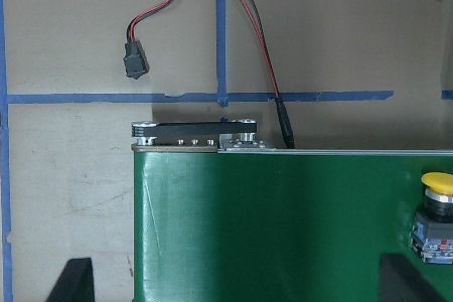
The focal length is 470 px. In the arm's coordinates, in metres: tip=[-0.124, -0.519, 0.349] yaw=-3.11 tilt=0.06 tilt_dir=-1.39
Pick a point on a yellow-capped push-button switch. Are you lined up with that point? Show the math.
Yellow-capped push-button switch: at (445, 184)
Spot straight below the gripper: (212, 145)
Offset right in the image ≈ 0.211 m
Offset up in the image ≈ -0.036 m
Image right, in the arm's axes = (cos(yaw), sin(yaw)) = (cos(-3.11), sin(-3.11)) = (-1.000, -0.032)
Image up, in the arm's axes = (-sin(yaw), cos(yaw)) = (0.032, -1.000)
Move = offset right * image right + offset up * image up = 0.211 * (-1.000, -0.032) + (-0.036) * (0.032, -1.000) = (-0.212, 0.029) m
New position = tip + move = (-0.124, -0.519) + (-0.212, 0.029) = (-0.336, -0.490) m
Distance to move = sqrt((-0.212)^2 + 0.029^2) = 0.214 m
Lined up (within 0.02 m)? 0.214 >= 0.02, so no
